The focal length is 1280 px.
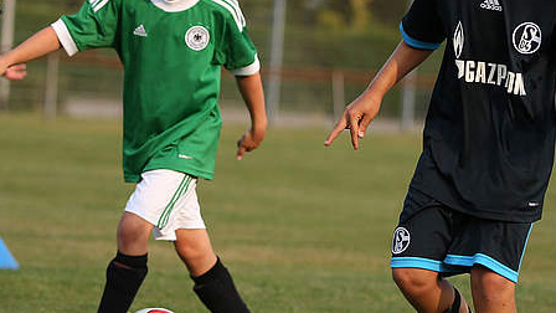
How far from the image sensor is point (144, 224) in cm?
495

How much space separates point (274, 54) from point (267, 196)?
48.5 ft

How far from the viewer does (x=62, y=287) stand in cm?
721

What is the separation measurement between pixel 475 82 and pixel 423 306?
0.76 meters

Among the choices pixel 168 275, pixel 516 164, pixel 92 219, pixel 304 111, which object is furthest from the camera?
pixel 304 111

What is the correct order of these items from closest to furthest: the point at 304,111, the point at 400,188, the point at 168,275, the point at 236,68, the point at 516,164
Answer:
1. the point at 516,164
2. the point at 236,68
3. the point at 168,275
4. the point at 400,188
5. the point at 304,111

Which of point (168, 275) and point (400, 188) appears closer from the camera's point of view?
point (168, 275)

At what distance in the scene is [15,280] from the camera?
24.0ft

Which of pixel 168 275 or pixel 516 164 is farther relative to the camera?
pixel 168 275

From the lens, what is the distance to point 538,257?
994 centimetres

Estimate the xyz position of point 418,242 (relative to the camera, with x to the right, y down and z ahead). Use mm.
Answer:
(456, 279, 4138)

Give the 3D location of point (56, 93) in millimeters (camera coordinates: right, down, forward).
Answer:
(-4312, -1221, 24860)

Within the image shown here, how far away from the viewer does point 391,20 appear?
29303mm

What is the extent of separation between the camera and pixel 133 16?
5.06 meters

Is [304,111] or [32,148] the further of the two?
[304,111]

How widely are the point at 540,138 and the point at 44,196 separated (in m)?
8.57

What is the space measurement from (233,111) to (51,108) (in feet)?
14.0

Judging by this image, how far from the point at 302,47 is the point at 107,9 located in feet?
77.9

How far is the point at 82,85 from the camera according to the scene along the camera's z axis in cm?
2612

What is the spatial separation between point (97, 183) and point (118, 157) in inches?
140

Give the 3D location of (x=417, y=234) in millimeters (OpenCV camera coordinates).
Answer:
(452, 251, 4146)

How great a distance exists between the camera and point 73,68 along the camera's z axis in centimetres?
2633

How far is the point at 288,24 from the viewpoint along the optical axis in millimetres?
28449
